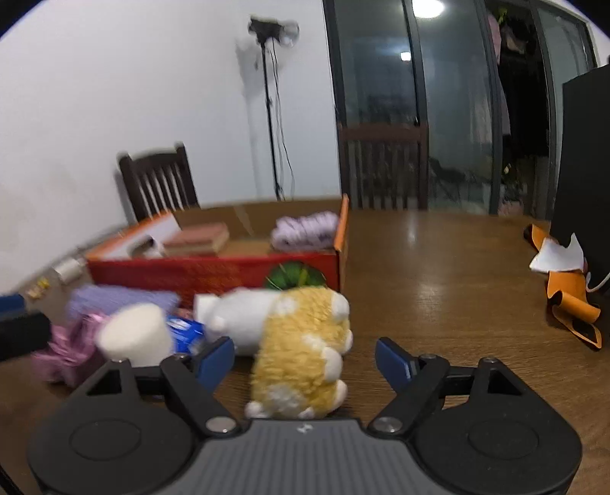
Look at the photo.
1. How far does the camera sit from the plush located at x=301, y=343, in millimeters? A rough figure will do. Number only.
164
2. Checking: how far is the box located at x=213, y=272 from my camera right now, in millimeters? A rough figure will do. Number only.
255
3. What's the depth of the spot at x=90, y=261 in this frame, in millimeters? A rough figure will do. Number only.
286
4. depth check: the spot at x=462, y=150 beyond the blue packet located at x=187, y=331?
Yes.
